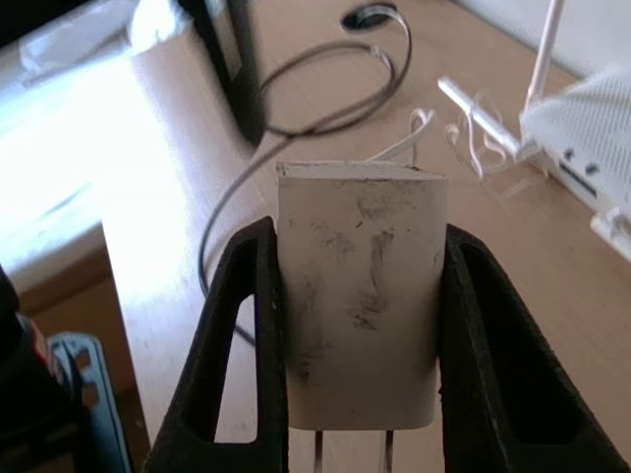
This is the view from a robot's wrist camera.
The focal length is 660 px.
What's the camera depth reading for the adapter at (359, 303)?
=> Looks like 10.8 centimetres.
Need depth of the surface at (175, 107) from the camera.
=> It's about 98.3 centimetres away.
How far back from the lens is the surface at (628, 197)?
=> 54.5 centimetres, roughly.
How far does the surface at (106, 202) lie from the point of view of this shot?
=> Depth: 85.2 centimetres.
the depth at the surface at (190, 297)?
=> It's 67.2 centimetres away.
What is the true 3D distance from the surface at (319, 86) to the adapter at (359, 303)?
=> roughly 83.8 centimetres
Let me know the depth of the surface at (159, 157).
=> The surface at (159, 157) sits about 89.8 centimetres away.
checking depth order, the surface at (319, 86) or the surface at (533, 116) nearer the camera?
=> The surface at (533, 116), by the look of it.
